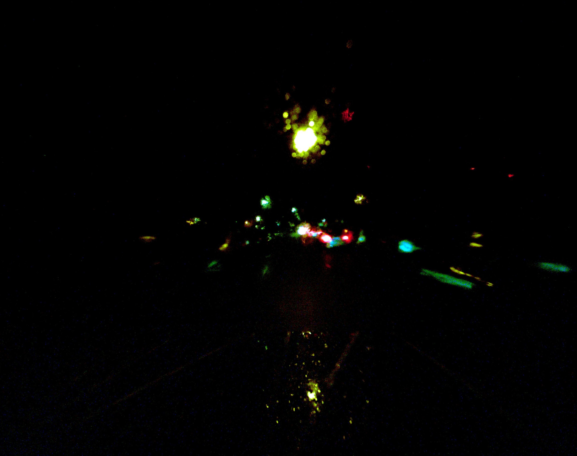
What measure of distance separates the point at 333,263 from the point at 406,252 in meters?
3.98

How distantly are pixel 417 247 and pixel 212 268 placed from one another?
361 inches

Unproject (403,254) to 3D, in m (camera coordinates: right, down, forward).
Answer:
(5.73, 1.20, 10.17)

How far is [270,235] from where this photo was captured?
732 inches

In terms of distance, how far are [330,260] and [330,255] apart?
1.61 metres

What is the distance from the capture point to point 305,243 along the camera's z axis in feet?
61.7

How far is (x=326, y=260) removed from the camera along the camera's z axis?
9639 mm

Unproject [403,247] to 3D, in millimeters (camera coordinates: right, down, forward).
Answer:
(5525, 828, 9833)

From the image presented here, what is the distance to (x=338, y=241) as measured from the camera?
42.3ft

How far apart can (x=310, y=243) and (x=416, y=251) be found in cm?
1060

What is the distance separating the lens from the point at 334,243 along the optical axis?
12784 mm

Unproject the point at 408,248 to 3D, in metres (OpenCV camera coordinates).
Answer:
(5.71, 0.89, 9.73)

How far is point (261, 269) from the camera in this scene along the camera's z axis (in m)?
8.29

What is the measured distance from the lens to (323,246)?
15976 millimetres

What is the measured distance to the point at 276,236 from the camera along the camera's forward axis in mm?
30994

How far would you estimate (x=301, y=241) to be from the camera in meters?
21.8
